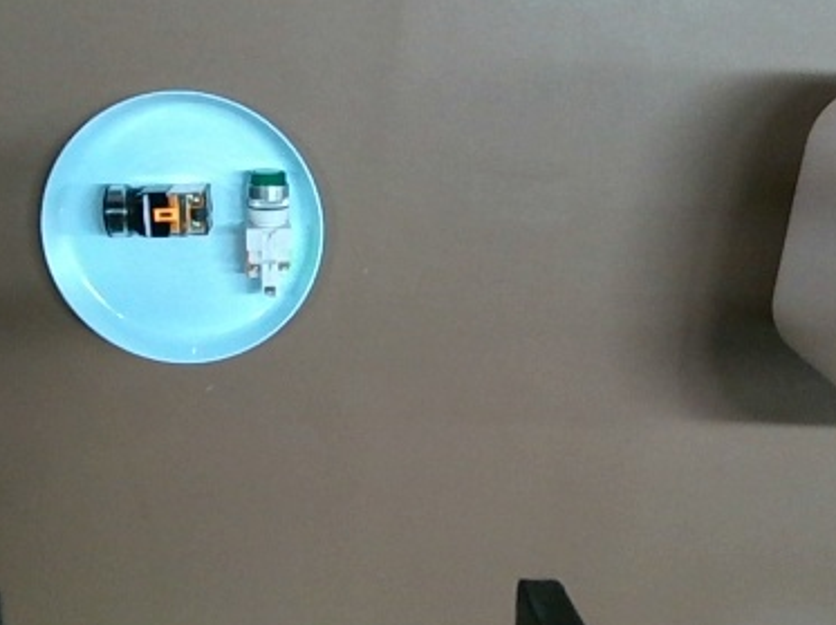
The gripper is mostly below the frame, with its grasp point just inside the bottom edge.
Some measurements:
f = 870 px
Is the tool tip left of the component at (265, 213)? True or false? False
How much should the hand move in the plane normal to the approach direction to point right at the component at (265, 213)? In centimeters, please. 2.6 left, 6.5 up
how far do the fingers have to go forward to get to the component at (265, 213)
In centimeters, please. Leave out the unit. 40.4
